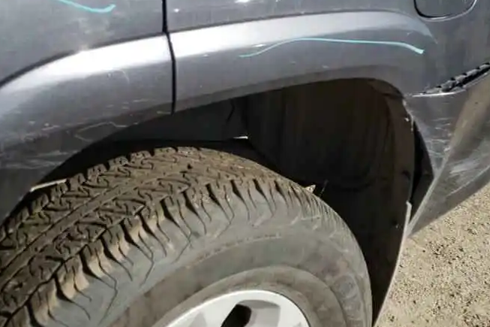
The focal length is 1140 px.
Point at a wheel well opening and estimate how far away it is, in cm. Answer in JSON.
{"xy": [305, 152], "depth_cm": 222.7}
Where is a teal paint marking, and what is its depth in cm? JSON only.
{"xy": [333, 41], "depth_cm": 179.7}
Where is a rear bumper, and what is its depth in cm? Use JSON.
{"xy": [481, 122], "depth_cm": 227.9}
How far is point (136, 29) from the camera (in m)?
1.598
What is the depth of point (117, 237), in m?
1.674
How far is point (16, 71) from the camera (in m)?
1.525
